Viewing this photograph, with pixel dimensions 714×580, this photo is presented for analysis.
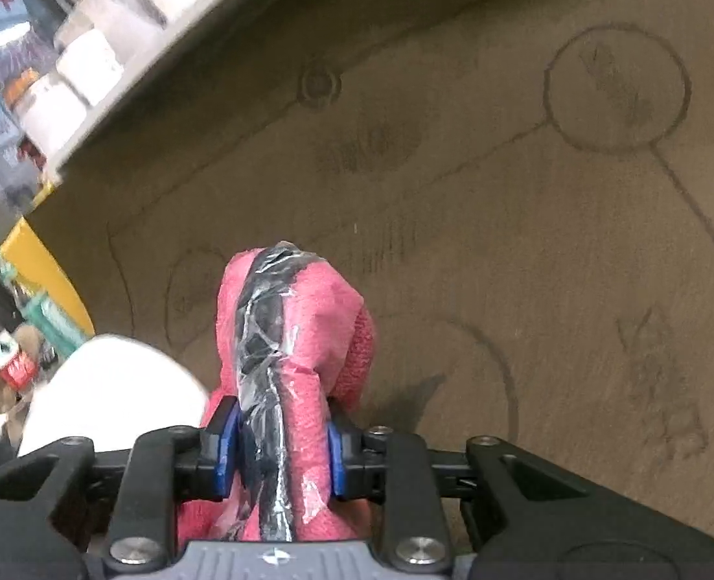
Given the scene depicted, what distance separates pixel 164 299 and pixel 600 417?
436 millimetres

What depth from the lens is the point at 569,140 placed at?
270 mm

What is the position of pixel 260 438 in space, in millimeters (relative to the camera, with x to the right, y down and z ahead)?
(-22, 35, 109)

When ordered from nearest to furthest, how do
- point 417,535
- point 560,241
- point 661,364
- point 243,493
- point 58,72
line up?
point 417,535, point 243,493, point 661,364, point 560,241, point 58,72

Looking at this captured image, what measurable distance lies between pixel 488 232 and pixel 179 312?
317 millimetres

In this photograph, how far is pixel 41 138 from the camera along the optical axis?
464mm

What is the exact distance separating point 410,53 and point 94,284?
0.45 meters

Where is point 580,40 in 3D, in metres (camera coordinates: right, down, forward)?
(0.155, -0.166, 0.272)

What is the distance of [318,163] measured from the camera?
0.38 metres

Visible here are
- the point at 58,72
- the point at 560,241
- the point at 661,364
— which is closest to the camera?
the point at 661,364

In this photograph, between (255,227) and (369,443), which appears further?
(255,227)

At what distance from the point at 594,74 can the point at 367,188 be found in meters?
0.19

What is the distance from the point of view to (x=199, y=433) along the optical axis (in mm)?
101

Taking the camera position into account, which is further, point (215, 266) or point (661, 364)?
point (215, 266)

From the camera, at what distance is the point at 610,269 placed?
0.20 meters

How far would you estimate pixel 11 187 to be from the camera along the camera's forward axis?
998 mm

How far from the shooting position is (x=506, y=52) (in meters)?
0.30

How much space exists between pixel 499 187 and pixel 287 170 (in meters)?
0.18

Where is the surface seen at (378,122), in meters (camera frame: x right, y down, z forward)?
(0.018, -0.126, 0.353)

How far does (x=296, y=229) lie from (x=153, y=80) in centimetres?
20.7

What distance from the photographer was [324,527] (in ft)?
0.30

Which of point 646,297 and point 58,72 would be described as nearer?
point 646,297

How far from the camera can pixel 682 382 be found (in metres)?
0.14
